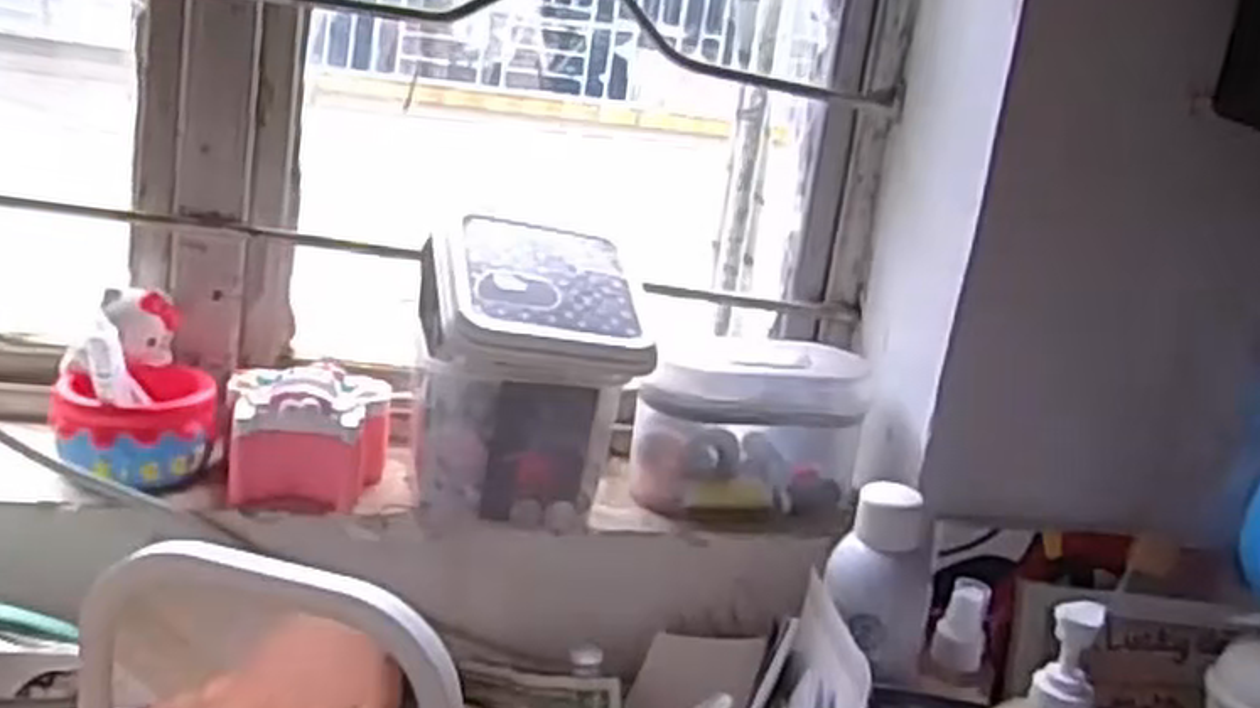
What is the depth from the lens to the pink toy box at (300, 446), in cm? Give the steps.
Edge pixels: (227, 436), (389, 436)
Physical span parallel to the image plane ≈ 9.1 cm
Span in the image = 389 - 227 = 162 px
Focal length ≈ 1210 px
Depth = focal length · physical span / span in the image = 1210 · 9.1 / 162 = 68.0 cm
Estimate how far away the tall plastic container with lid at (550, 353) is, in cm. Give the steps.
Edge pixels: (530, 221), (530, 527)
Physical span parallel to the image plane ≈ 17.4 cm
Span in the image = 527 - 221 = 306 px
Depth = focal length · physical span / span in the image = 1210 · 17.4 / 306 = 68.8 cm
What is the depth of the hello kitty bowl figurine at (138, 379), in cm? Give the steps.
Edge pixels: (136, 288), (136, 489)
Physical span parallel to the image plane ≈ 11.2 cm
Span in the image = 489 - 288 = 201 px
Depth = focal length · physical span / span in the image = 1210 · 11.2 / 201 = 67.4 cm
